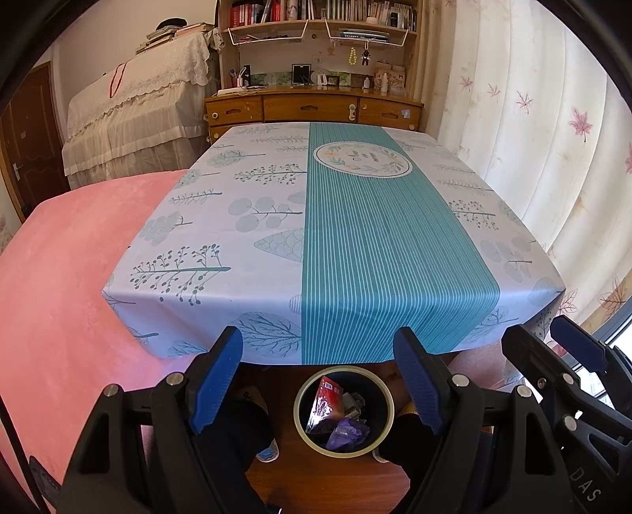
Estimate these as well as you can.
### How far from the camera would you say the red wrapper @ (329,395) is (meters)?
I'd say 0.618m.

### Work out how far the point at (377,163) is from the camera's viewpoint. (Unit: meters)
Looks like 0.401m.

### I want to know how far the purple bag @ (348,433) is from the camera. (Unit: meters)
It's roughly 0.517m from the lens.

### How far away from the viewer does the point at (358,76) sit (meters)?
Maybe 1.102m.

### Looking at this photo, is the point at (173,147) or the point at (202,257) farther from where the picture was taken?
It's the point at (173,147).

